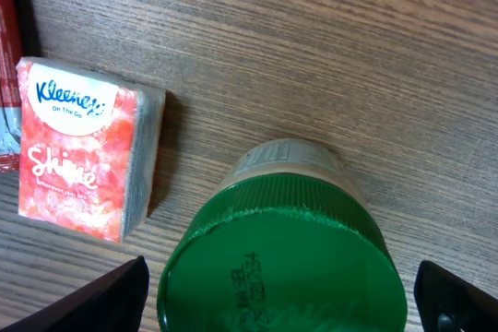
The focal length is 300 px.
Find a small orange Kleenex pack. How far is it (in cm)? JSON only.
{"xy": [82, 148], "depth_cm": 12.7}
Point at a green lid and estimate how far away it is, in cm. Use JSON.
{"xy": [279, 271], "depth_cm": 7.4}
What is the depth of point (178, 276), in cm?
7.6
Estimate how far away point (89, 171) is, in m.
0.13
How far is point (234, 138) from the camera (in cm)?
15.1
